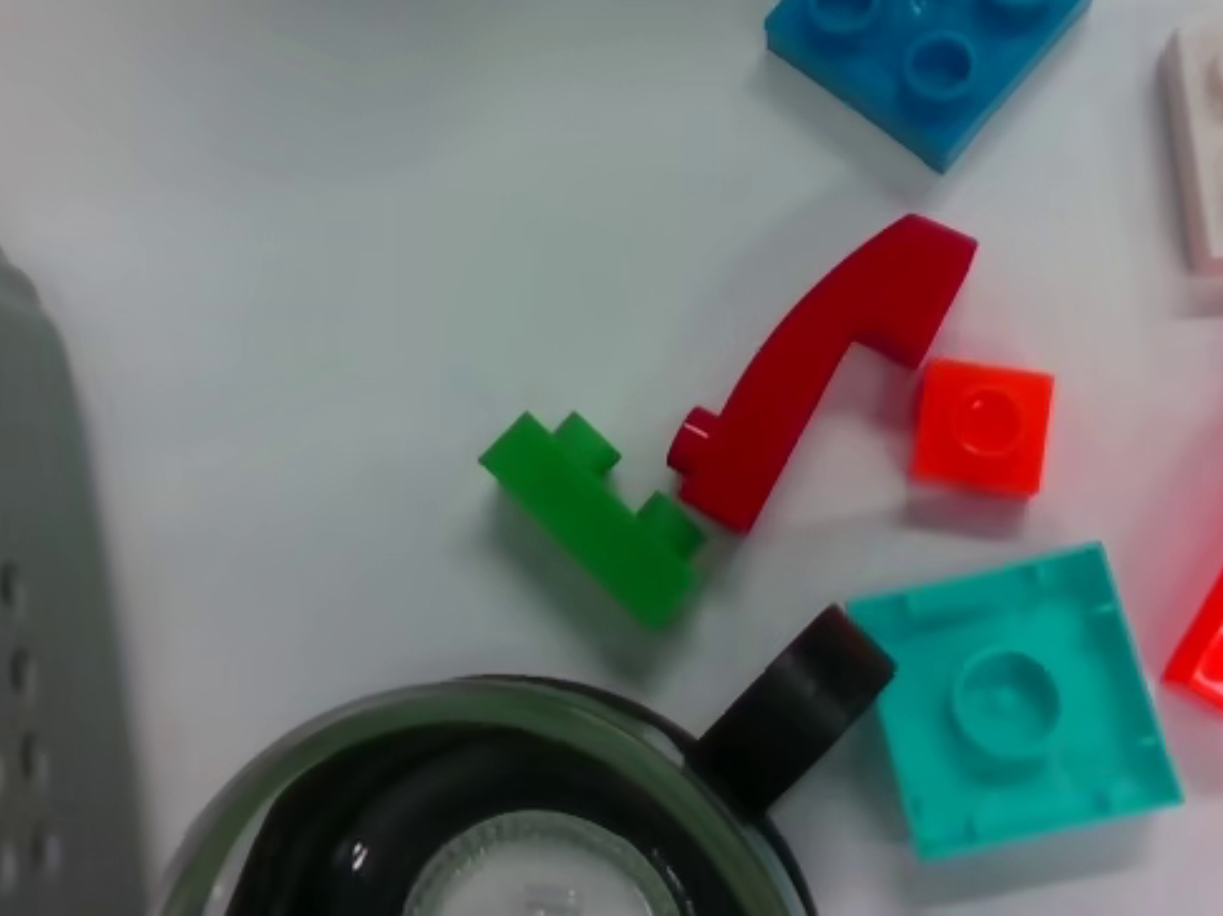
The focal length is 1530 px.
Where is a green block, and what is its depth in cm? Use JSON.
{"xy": [597, 514], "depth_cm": 19.8}
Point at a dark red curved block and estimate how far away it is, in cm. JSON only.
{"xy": [824, 371], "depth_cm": 19.9}
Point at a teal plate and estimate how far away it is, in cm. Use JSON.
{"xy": [1012, 693], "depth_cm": 18.8}
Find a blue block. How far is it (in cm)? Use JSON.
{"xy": [929, 1], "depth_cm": 20.7}
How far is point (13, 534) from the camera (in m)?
0.189
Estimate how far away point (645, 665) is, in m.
0.205
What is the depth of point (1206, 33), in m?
0.202
